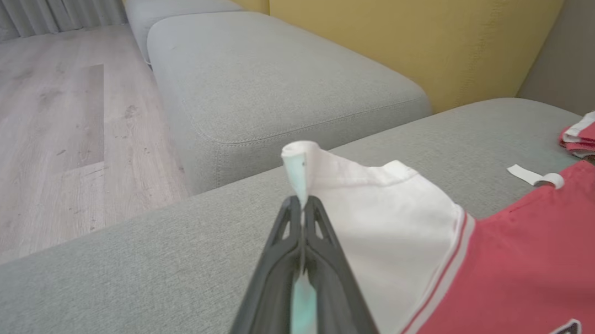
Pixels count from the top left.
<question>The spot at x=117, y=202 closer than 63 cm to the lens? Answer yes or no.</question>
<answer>no</answer>
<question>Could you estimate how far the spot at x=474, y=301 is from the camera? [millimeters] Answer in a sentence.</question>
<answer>From the lens, the spot at x=474, y=301 is about 181 mm away.</answer>
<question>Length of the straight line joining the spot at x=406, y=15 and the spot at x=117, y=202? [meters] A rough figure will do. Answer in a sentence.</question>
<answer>The vector from the spot at x=406, y=15 to the spot at x=117, y=202 has a length of 0.97 m.</answer>
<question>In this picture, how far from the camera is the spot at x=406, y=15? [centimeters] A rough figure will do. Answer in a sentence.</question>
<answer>The distance from the camera to the spot at x=406, y=15 is 71 cm.</answer>
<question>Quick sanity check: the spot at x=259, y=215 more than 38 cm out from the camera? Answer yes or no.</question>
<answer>no</answer>
